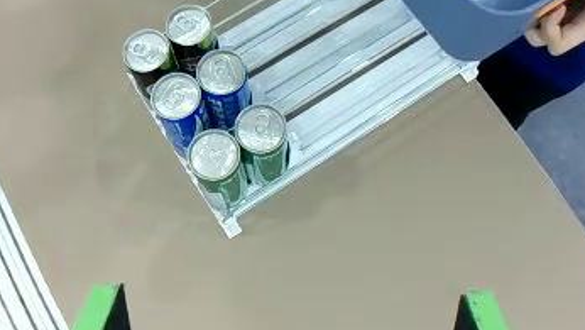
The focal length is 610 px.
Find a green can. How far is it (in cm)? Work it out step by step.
Pixel: (212, 153)
Opposite edges: (194, 174), (239, 165)
Size in pixels = √((239 - 194)² + (174 - 165)²) = 46 px
True size ≈ 4.4 cm
Distance = focal length · true size / size in pixels = 610 · 4.4 / 46 = 58.3 cm
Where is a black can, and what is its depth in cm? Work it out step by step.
Pixel: (149, 55)
Opposite edges: (130, 74), (166, 40)
Size in pixels = √((166 - 130)² + (74 - 40)²) = 50 px
True size ≈ 5.3 cm
Distance = focal length · true size / size in pixels = 610 · 5.3 / 50 = 64.7 cm
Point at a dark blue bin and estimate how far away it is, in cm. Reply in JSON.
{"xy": [475, 7], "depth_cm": 42.7}
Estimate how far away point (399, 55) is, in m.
0.772
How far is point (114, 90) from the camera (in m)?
0.768
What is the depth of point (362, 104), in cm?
75.0
